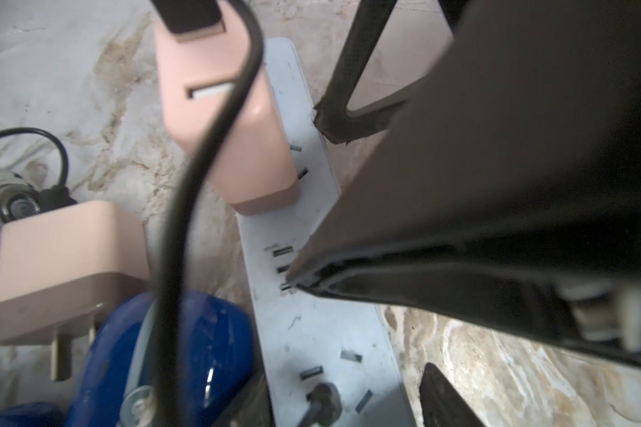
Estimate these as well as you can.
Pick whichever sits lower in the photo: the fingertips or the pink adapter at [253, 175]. the fingertips
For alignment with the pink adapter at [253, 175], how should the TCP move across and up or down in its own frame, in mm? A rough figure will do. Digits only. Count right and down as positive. -30, -67
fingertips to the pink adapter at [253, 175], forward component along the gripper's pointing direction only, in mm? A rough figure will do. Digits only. 17
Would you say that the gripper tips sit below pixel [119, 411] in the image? no
